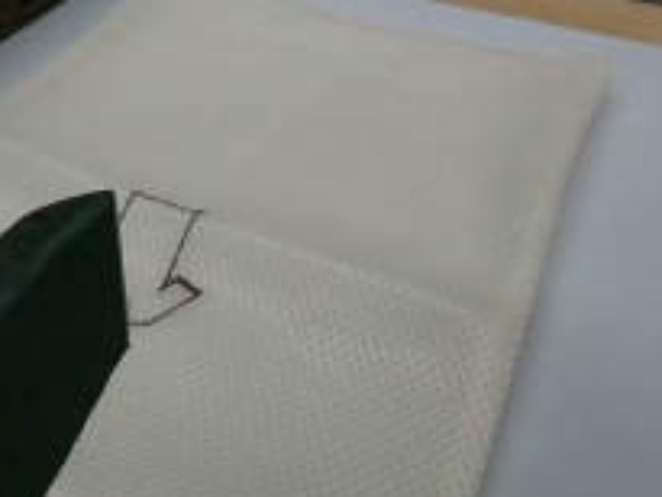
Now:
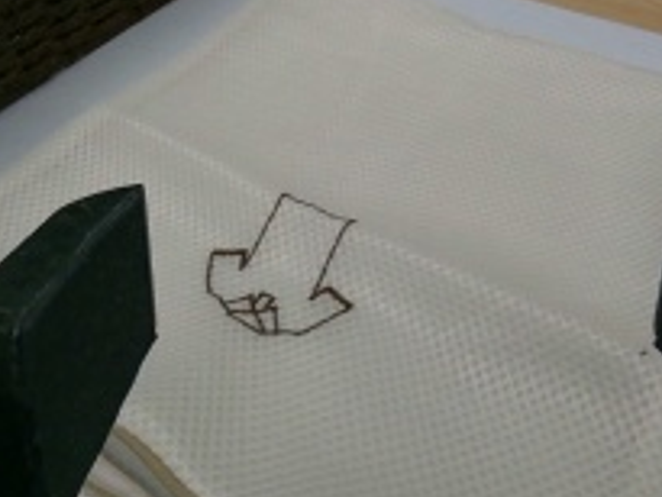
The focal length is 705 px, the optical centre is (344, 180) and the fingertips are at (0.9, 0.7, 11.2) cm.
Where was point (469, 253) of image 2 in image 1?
[316, 232]
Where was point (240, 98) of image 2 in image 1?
[99, 105]
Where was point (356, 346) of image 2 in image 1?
[202, 330]
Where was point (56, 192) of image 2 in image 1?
out of view
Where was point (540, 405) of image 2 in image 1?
[378, 366]
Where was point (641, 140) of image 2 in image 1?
[484, 114]
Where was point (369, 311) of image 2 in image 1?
[217, 296]
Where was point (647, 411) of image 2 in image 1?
[473, 360]
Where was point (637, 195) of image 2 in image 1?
[480, 165]
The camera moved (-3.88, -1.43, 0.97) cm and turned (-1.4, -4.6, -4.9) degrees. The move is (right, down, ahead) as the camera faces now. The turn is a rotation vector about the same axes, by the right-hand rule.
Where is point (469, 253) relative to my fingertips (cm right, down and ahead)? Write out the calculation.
Same point in image 1: (316, 232)
Lens distortion: small
Corrected for the turn = (316, 232) rotated by (1.4, 4.6, 4.9) degrees = (369, 215)
Parallax in x = 369 - 469 = -100 px
Pixels from centre = 369 - 344 = 25 px
Depth = (focal length · move right - pixels from centre · move ahead) / parallax = (705 · (-3.88) - 25 · 0.97) / (-100) = (-2735.4 - 24.25) / (-100) = -2759.65 / (-100) = 27.6 cm
Right of the camera = (x - centre x) · depth / focal length = (469 - 344) · 27.6 / 705 = 4.9 cm
Down from the camera = (y - centre y) · depth / focal length = (253 - 180) · 27.6 / 705 = 2.9 cm
Offset = (right, down, depth) - fingertips = (4.9, 2.9, 27.6) - (0.9, 0.7, 11.2) = (4.0, 2.2, 16.4) cm
Between the fingers? no
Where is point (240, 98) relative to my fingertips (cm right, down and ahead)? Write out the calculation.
Same point in image 1: (99, 105)
Lens distortion: small
Corrected for the turn = (99, 105) rotated by (1.4, 4.6, 4.9) degrees = (168, 72)
Parallax in x = 168 - 240 = -72 px
Pixels from centre = 168 - 344 = -176 px
Depth = (focal length · move right - pixels from centre · move ahead) / parallax = (705 · (-3.88) - (-176) · 0.97) / (-72) = (-2735.4 - (-170.72)) / (-72) = -2564.68 / (-72) = 35.6 cm
Right of the camera = (x - centre x) · depth / focal length = (240 - 344) · 35.6 / 705 = -5.3 cm
Down from the camera = (y - centre y) · depth / focal length = (98 - 180) · 35.6 / 705 = -4.1 cm
Offset = (right, down, depth) - fingertips = (-5.3, -4.1, 35.6) - (0.9, 0.7, 11.2) = (-6.2, -4.8, 24.4) cm
Between the fingers? no
